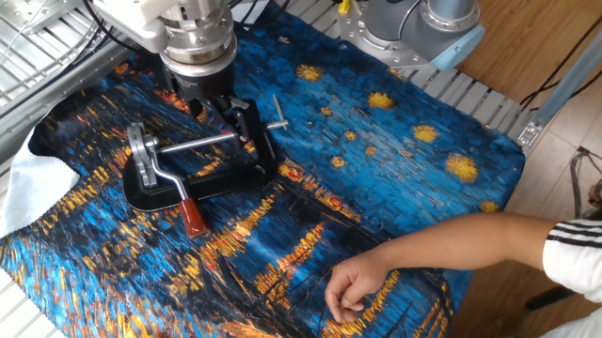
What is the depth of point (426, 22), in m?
0.843
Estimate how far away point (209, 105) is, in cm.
56.0
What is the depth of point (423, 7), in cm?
84.8
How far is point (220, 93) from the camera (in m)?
0.531
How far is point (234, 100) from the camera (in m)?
0.545
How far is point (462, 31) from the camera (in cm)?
82.8
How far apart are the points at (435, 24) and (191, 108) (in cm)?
49.7
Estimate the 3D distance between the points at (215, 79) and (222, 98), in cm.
3.8
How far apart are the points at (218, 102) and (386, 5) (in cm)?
52.7
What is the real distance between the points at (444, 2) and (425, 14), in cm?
5.9
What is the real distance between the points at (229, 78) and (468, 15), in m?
0.514
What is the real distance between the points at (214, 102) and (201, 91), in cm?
4.3
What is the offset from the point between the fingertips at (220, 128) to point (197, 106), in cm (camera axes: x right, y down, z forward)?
-3.4, -3.2, -0.2
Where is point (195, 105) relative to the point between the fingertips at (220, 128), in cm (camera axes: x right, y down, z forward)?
-3.6, -3.3, -0.7
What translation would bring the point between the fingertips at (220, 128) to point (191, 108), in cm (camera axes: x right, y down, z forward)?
-4.1, -2.8, -1.1
